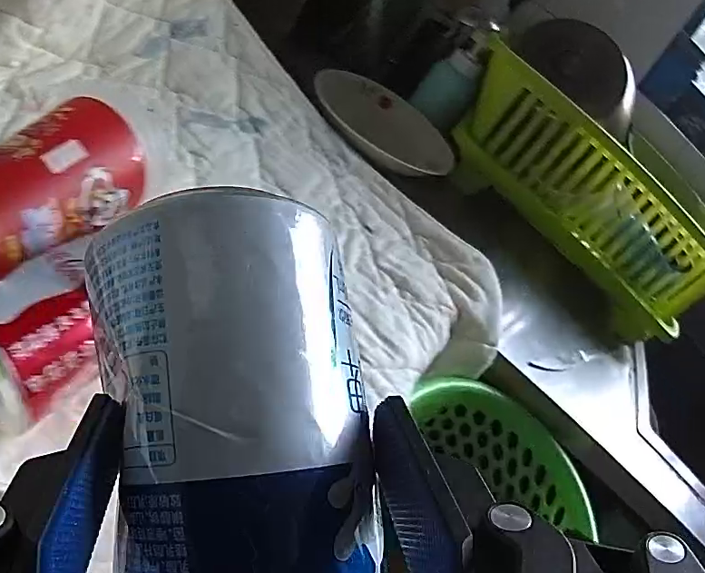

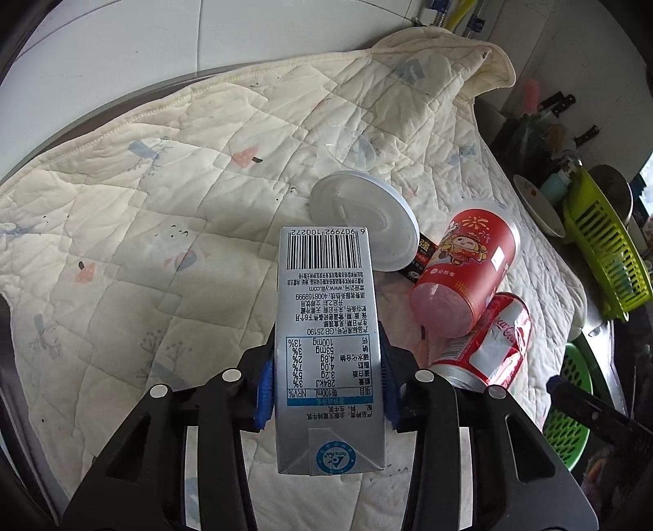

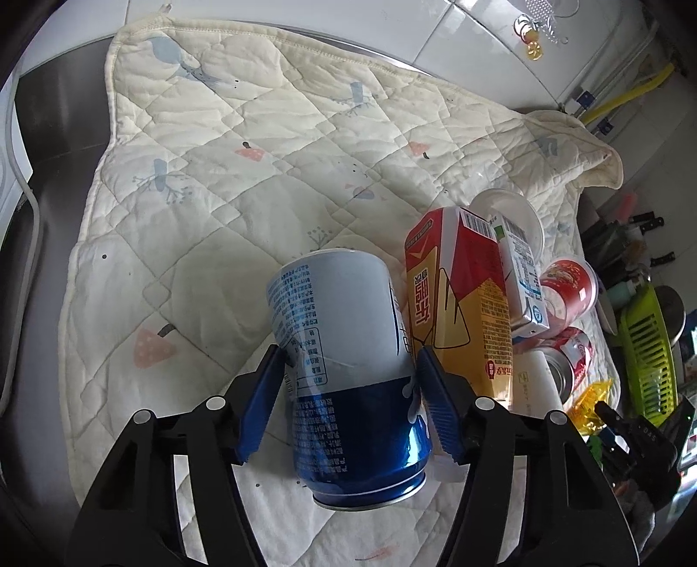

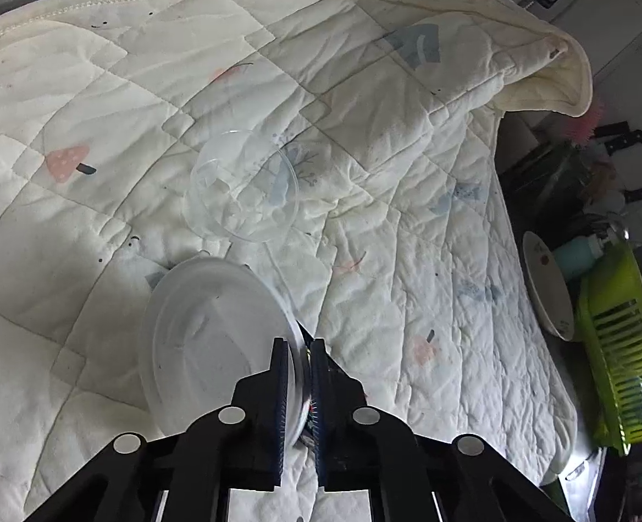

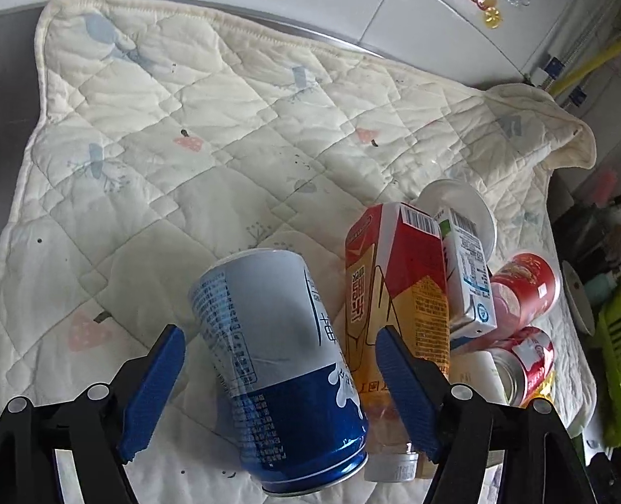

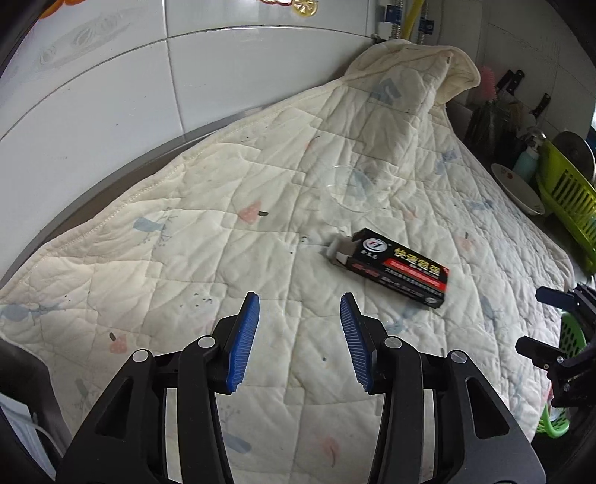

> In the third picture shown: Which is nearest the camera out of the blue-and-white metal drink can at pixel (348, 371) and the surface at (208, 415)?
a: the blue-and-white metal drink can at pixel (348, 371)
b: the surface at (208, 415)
b
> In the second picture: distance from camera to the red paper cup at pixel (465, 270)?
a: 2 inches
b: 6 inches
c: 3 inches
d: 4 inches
b
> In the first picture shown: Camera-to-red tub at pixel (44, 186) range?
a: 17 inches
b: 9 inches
b
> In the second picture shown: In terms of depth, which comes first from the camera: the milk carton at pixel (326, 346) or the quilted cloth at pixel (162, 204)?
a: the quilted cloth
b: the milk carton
b
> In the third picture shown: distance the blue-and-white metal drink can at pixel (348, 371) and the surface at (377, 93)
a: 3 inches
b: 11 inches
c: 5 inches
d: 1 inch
b
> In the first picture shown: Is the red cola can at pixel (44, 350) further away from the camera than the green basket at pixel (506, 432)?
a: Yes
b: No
b
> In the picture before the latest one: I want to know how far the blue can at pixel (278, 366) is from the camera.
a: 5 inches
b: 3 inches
a
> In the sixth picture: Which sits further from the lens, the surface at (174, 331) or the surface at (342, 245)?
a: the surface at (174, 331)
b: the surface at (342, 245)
b
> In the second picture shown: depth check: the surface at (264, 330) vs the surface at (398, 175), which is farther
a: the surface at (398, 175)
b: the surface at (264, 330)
a
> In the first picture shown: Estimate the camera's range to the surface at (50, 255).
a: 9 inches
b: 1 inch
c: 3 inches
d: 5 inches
a
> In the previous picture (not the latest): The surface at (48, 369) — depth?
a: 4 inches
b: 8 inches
a
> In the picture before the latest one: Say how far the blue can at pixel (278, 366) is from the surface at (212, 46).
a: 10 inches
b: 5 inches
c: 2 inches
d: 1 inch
a
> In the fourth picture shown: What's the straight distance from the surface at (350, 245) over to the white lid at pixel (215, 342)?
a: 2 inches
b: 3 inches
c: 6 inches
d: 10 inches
c
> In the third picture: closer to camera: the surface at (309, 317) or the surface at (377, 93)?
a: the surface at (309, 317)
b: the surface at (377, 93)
a
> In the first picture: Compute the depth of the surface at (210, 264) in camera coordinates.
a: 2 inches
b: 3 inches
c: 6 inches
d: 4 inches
d
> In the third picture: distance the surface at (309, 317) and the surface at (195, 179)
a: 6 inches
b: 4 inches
a
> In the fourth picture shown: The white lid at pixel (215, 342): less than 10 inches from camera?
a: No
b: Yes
b
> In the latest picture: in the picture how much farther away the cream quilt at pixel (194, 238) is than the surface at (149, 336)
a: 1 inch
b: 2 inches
b
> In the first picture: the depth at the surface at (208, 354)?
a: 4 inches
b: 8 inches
a
